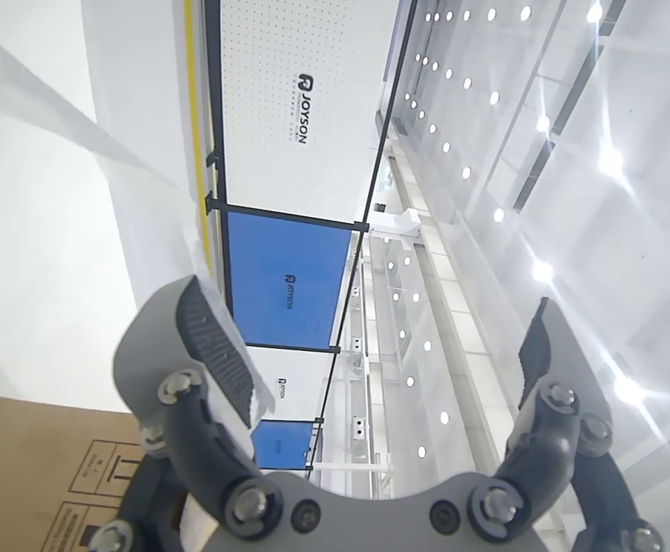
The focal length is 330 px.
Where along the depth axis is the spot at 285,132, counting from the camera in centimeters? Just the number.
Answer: 216
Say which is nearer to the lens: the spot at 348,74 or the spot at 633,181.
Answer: spot at 348,74
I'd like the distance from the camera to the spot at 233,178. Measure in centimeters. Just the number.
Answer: 235
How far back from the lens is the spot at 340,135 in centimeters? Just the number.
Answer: 215
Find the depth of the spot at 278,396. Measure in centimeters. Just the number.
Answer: 369
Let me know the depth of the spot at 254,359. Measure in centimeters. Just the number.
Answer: 337
